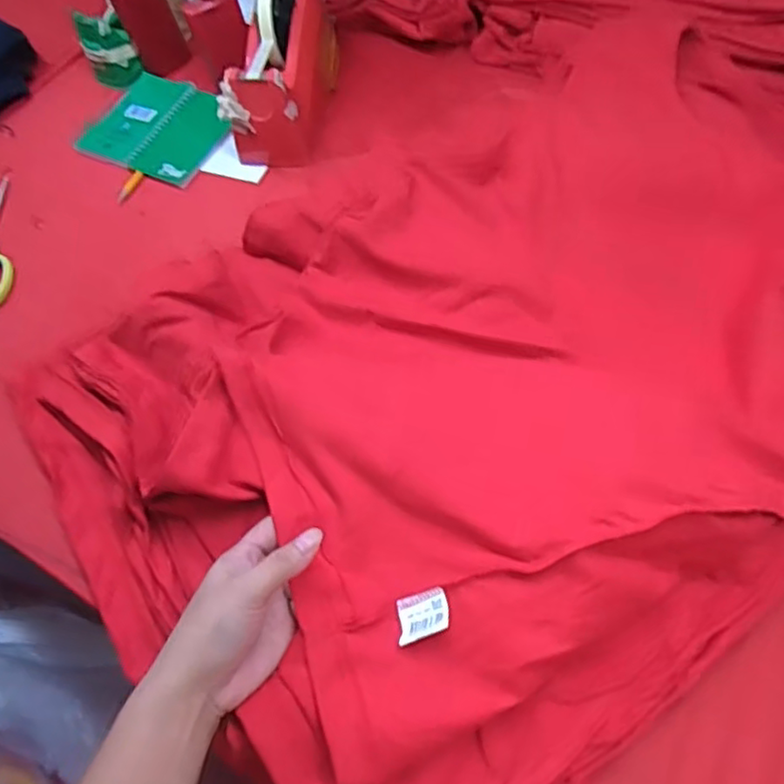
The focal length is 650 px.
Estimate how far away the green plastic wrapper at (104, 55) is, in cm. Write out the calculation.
Endpoints: (82, 13), (121, 90)
Actual size ≈ 10.0 cm
Size in pixels = √((121 − 82)² + (90 − 13)²) = 86 px
Depth = focal length × actual size / size in pixels = 650 × 10.0 / 86 = 75.6 cm
